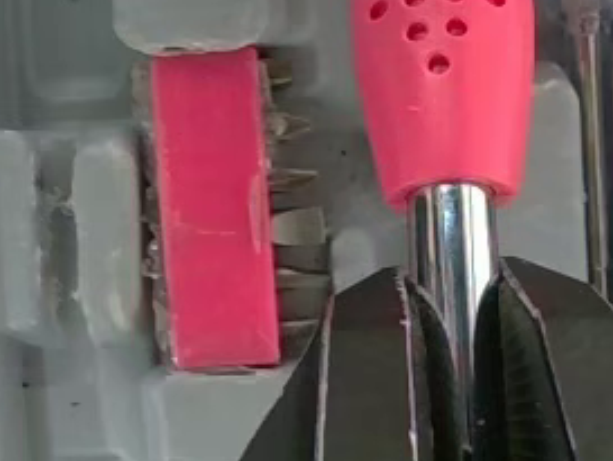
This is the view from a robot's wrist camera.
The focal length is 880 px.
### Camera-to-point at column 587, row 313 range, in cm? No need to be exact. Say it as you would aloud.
eight centimetres

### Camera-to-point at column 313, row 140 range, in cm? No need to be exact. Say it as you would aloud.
thirteen centimetres

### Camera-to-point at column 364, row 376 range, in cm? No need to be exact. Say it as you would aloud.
seven centimetres

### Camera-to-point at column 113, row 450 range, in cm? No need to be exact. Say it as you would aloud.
thirteen centimetres

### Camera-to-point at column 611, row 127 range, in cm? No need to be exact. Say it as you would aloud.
twelve centimetres

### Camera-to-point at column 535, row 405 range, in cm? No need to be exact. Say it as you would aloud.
seven centimetres

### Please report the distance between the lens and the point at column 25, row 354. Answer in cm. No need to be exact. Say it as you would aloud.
thirteen centimetres

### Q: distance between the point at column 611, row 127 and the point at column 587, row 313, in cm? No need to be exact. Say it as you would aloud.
five centimetres

